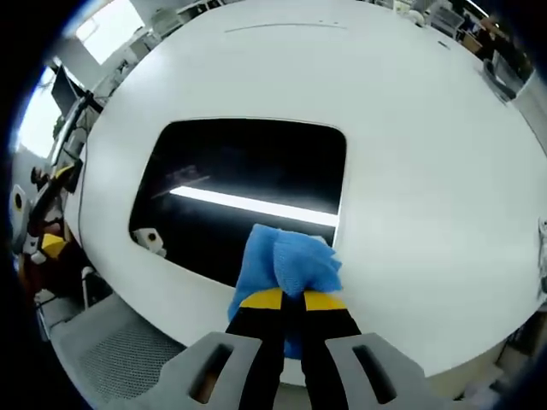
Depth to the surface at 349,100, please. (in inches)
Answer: The surface at 349,100 sits about 6.7 in away.
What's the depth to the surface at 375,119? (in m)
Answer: I'd say 0.161 m.
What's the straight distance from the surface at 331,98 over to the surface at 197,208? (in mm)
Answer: They're about 184 mm apart.
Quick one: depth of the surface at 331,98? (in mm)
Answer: I'd estimate 172 mm.
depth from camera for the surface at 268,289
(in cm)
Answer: Its depth is about 10.3 cm.
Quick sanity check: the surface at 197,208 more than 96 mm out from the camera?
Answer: Yes
